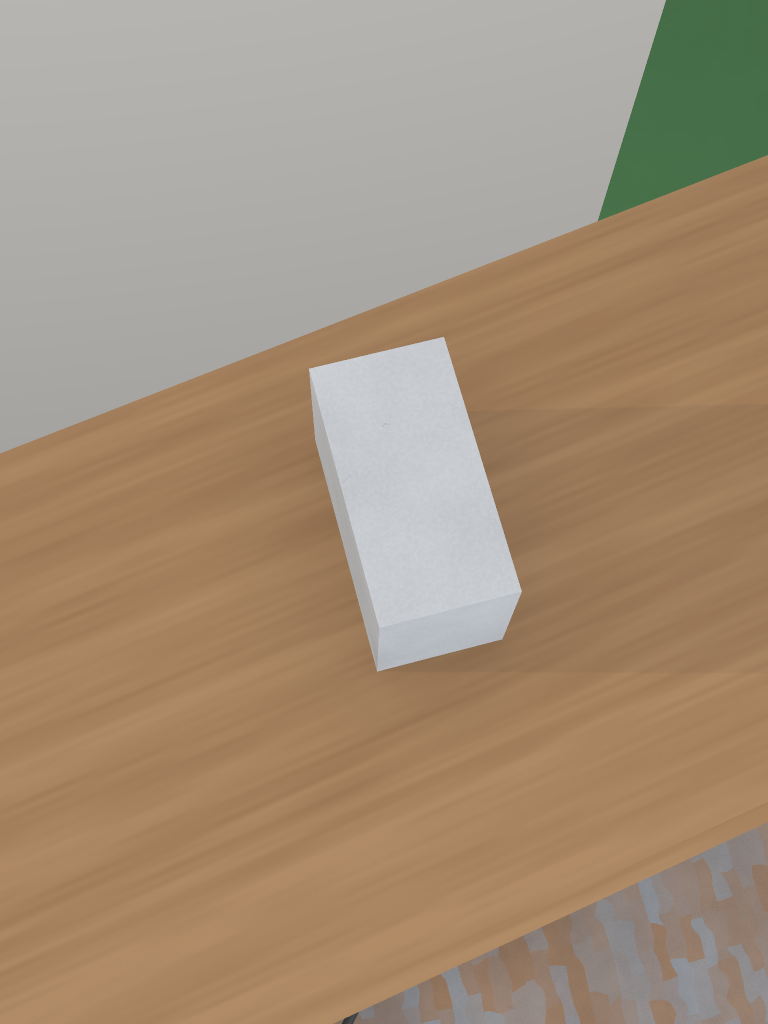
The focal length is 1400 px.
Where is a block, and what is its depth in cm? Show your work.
Position in the image: (412, 503)
Edge pixels: (374, 353), (454, 651)
Span in pixels = √((454 − 374)² + (651 − 353)²) = 309 px
Real span ≈ 7.2 cm
Depth = focal length × real span / span in pixels = 1400 × 7.2 / 309 = 32.6 cm
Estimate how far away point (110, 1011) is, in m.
0.305
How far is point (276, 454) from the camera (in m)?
0.346
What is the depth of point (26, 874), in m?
0.314
